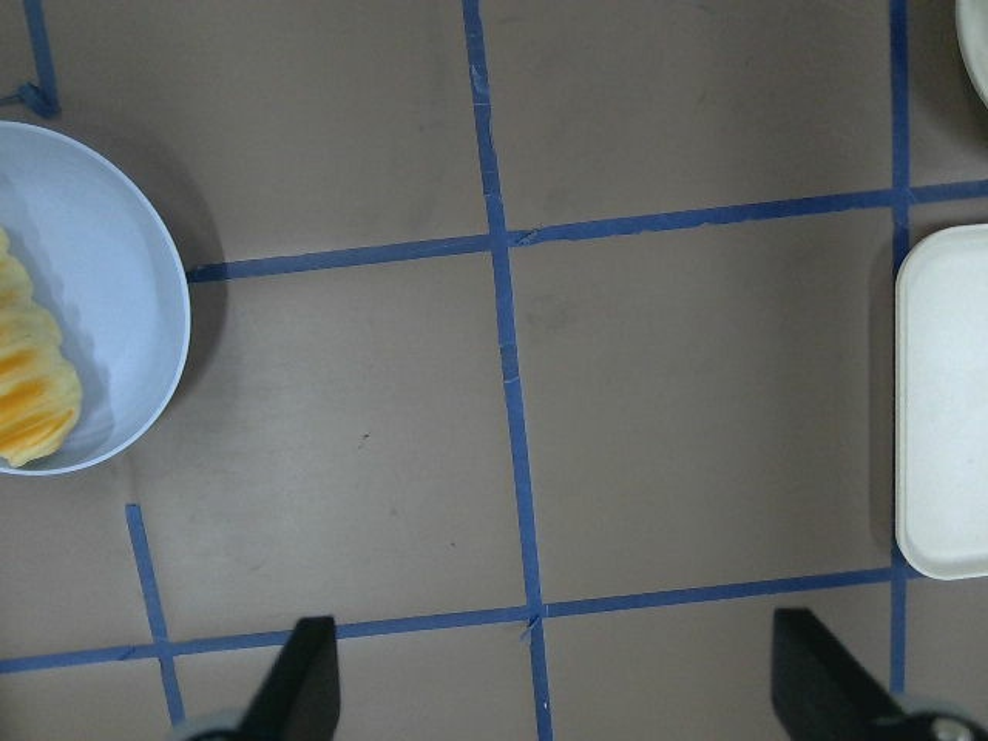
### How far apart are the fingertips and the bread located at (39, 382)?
Close to 36.6 centimeters.

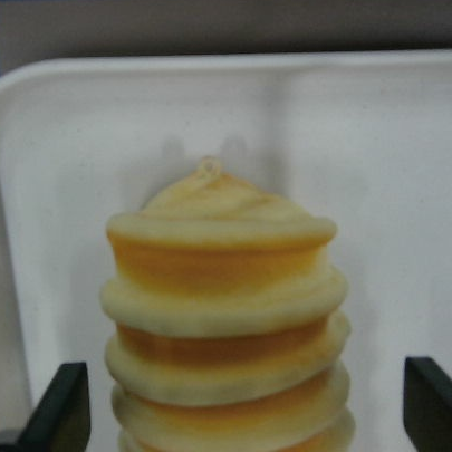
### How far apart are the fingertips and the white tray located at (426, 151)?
Close to 8.6 centimeters.

